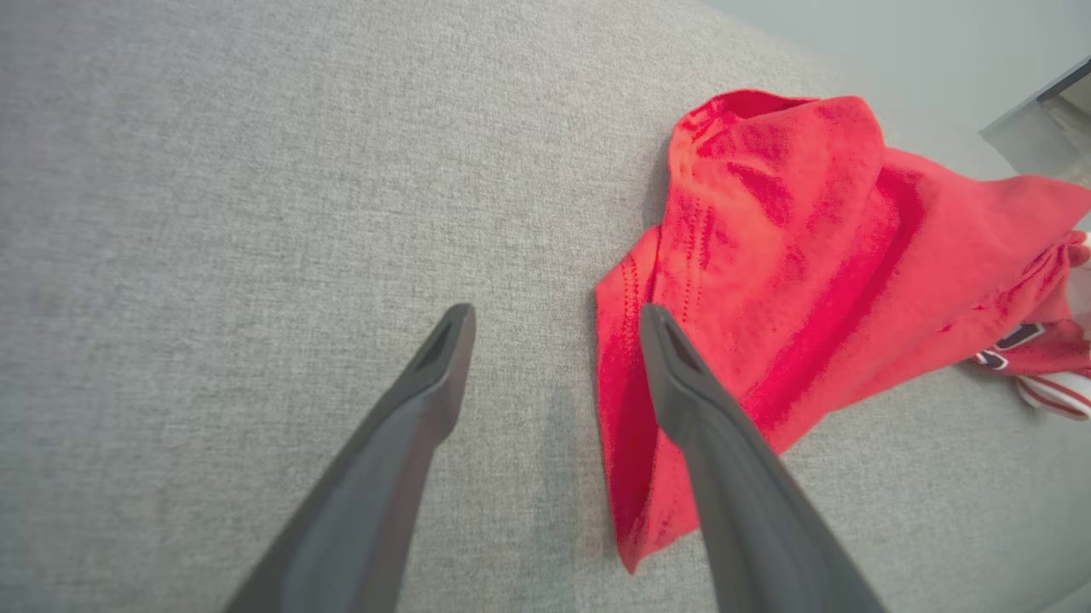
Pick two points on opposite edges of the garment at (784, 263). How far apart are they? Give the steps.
Real span ≈ 15.4 cm
Endpoints: (688, 113), (868, 395)
Span in pixels = √((868 - 688)² + (395 - 113)²) = 335 px
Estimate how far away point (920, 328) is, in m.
0.162
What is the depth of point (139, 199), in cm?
12.1
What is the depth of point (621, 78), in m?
0.229
